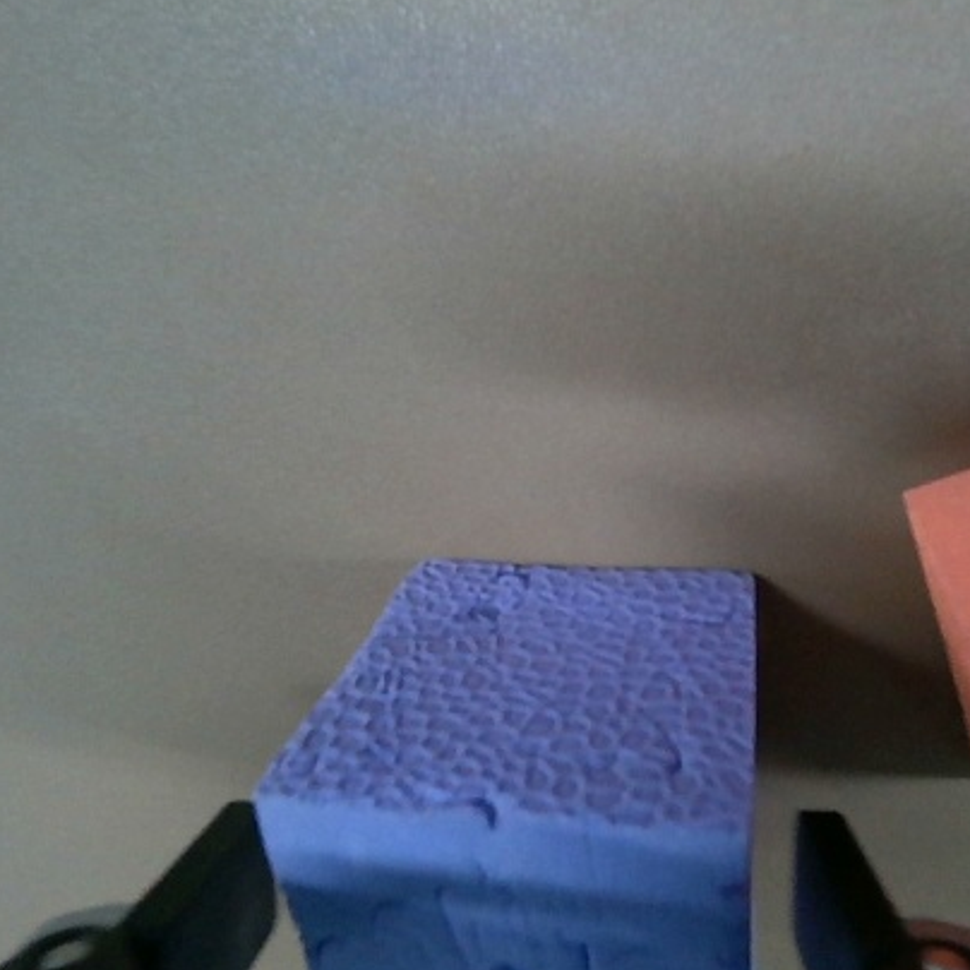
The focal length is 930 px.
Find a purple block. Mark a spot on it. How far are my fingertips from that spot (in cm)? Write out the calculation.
Where the fingertips would meet: pixel (535, 861), depth ≈ 16.4 cm
Purple block: pixel (541, 824), depth ≈ 10.7 cm
Forward = object depth - fingertip depth = 10.7 - 16.4 = -5.7 cm
Right of the fingertips ≈ 0.4 cm
Down from the fingertips ≈ -2.6 cm
Distance = √(forward² + right² + down²) = √((-5.7)² + 0.4² + (-2.6)²) = 6.3 cm
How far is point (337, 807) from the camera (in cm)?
11.0
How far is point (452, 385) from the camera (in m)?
0.149
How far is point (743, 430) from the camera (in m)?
0.146
